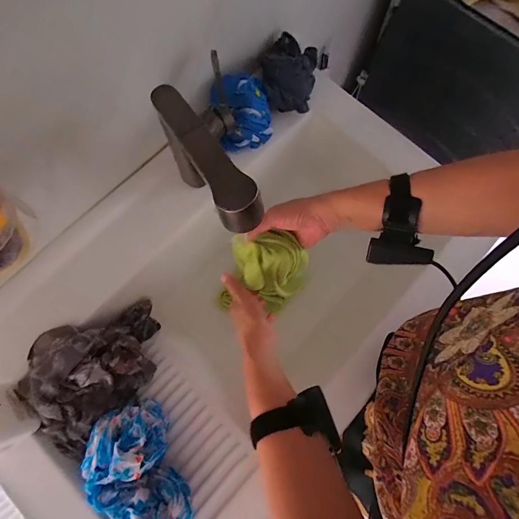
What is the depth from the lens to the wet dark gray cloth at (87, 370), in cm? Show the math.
Opposite edges: (151, 300), (39, 429)
Actual size parallel to the image plane: about 26.0 cm
Apparent size = sqrt((151 - 39)^2 + (429 - 300)^2) = 171 px
Focal length: about 320 px
Distance from the camera = focal length * actual size / apparent size = 320 * 26.0 / 171 = 48.7 cm
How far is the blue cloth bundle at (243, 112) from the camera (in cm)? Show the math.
Opposite edges: (240, 73), (240, 150)
Actual size parallel to the image plane: about 12.6 cm
Apparent size = 150 - 73 = 77 px
Distance from the camera = focal length * actual size / apparent size = 320 * 12.6 / 77 = 52.4 cm
